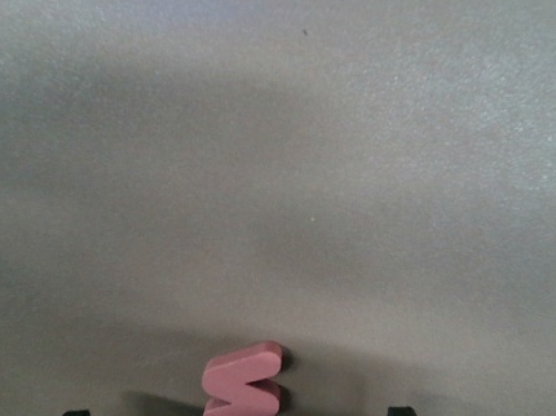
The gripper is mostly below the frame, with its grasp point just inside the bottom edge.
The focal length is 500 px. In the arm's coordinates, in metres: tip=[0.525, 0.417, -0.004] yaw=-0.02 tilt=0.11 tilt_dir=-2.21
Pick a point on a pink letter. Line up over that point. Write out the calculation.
Pink letter: at (243, 397)
Where the gripper would land: (241, 415)
Gap right in the image ≈ 0.002 m
Gap up in the image ≈ 0.011 m
Image right, in the arm's axes = (cos(yaw), sin(yaw)) = (cos(-0.02), sin(-0.02)) = (1.000, -0.020)
Image up, in the arm's axes = (-sin(yaw), cos(yaw)) = (0.020, 1.000)
Move = gap right × image right + gap up × image up = 0.002 × (1.000, -0.020) + 0.011 × (0.020, 1.000) = (0.002, 0.011) m
New position = tip + move = (0.525, 0.417) + (0.002, 0.011) = (0.527, 0.428) m
Length of the move = √(0.002² + 0.011²) = 0.011 m
Lined up before moving (within 0.02 m)? 0.011 < 0.02, so yes
